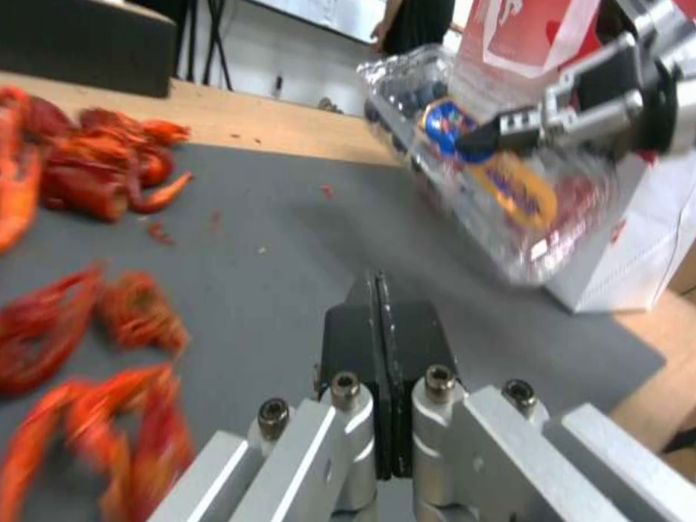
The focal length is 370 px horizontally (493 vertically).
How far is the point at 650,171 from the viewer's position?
1.121 ft

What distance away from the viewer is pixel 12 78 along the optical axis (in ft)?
1.302

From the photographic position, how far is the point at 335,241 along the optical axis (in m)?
0.334

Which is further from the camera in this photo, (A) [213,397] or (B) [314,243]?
(B) [314,243]

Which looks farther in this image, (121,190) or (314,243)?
(314,243)

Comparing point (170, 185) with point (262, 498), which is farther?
point (170, 185)

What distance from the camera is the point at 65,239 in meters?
0.231

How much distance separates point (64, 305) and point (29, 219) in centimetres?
8.9

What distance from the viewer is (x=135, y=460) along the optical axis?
0.130 metres

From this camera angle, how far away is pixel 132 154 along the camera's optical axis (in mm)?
288

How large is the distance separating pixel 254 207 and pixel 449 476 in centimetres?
27.5

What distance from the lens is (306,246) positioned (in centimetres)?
31.4

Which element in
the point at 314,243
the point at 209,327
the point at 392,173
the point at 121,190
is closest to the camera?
the point at 209,327

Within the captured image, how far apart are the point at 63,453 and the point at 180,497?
109mm

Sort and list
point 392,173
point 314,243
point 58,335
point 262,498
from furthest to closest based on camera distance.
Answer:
1. point 392,173
2. point 314,243
3. point 58,335
4. point 262,498

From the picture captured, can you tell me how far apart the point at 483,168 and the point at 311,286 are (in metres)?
0.150

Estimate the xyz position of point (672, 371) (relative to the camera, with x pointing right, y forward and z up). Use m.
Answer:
(0.308, 0.350, -0.079)

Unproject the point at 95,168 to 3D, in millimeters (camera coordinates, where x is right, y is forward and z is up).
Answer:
(-179, 258, 49)

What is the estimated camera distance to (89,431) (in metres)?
0.133

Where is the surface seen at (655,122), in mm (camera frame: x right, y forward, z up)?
(206, 248, 70)

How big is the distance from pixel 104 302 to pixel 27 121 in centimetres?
18.3

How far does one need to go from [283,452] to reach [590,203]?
264 millimetres

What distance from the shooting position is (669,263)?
0.426 m
